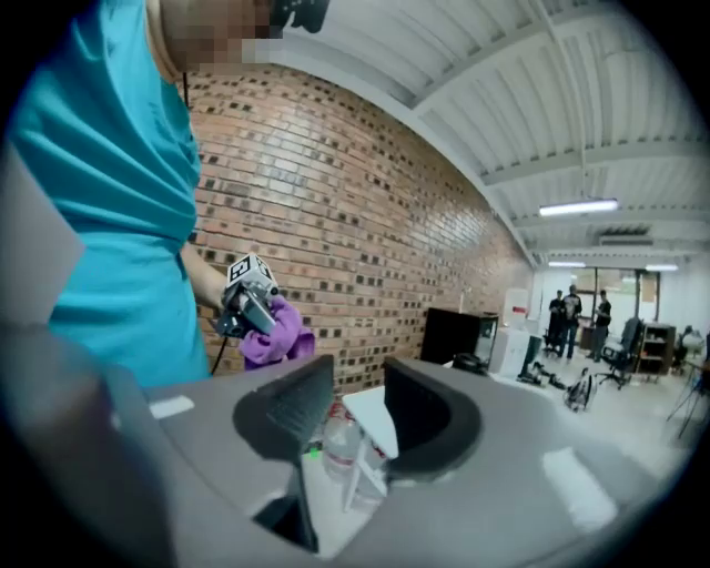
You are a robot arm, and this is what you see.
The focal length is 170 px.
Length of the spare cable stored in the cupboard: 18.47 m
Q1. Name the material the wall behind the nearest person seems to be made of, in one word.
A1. Brick

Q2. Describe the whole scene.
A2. A person in a turquoise garment stands on the left beside a brick wall, with a gripper-like device and a purple cloth at their hand. Dark gripper jaws fill the foreground, with a clear bottle visible between them. In the background, a few people stand in a large room with office chairs and a white ceiling.

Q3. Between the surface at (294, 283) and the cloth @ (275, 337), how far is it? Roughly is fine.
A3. around 58 centimeters

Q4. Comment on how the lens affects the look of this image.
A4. The wide fisheye lens bends straight lines and leaves the corners dark.

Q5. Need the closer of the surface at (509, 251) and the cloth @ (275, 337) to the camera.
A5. the cloth @ (275, 337)

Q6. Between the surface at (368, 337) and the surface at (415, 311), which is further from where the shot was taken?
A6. the surface at (415, 311)

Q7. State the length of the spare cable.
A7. 18.47 m

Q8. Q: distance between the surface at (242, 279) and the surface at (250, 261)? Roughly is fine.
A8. around 4 centimeters

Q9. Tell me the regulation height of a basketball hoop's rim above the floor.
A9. A regulation basketball rim is 10 feet (about 3.05 m) above the floor.

